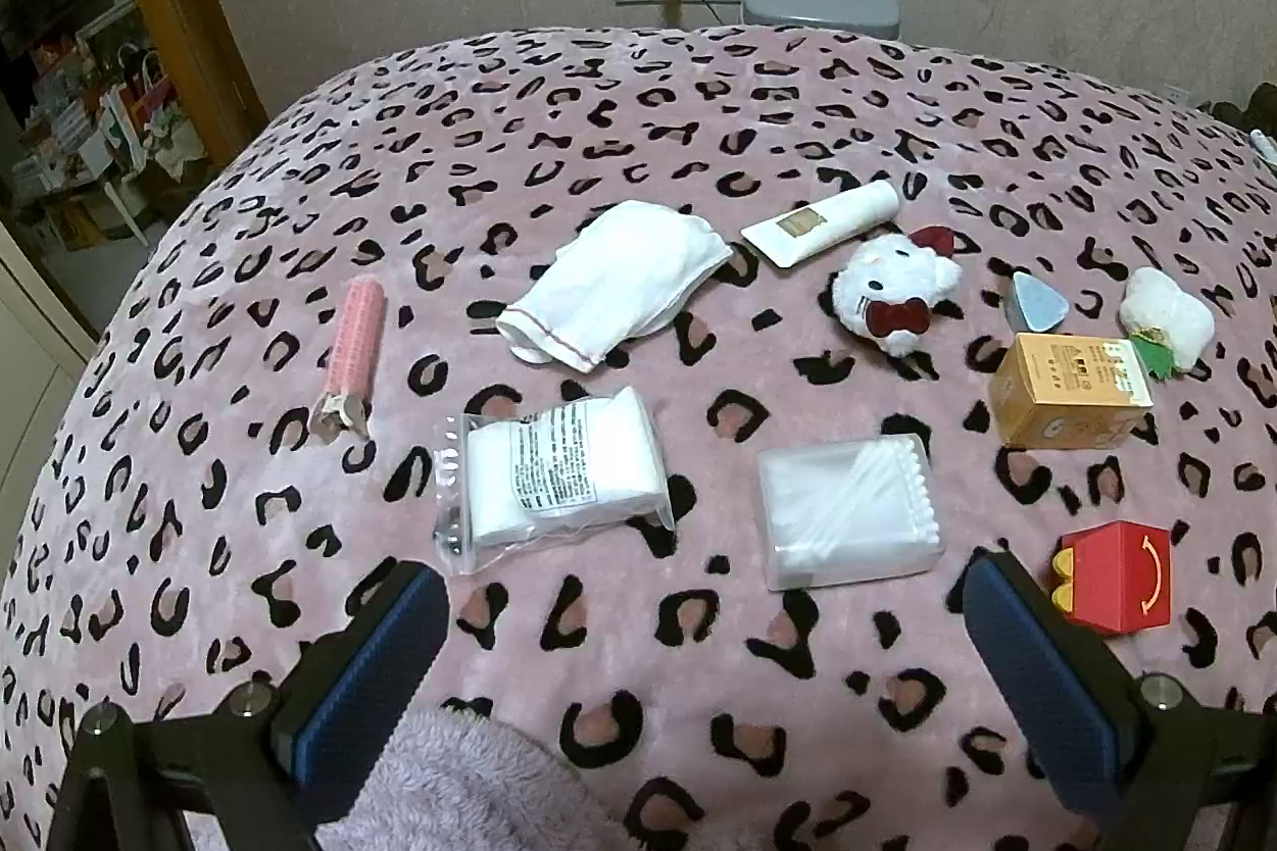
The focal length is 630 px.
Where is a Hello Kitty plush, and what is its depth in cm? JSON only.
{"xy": [896, 292], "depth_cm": 31.9}
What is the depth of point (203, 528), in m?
0.28
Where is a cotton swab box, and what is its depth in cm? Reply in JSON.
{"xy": [849, 507], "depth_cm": 26.5}
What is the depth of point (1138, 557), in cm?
23.3
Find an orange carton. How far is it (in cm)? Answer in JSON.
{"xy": [1068, 392], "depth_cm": 28.2}
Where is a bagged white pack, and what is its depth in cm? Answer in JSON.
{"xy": [551, 471], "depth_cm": 27.1}
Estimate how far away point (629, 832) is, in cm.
21.4
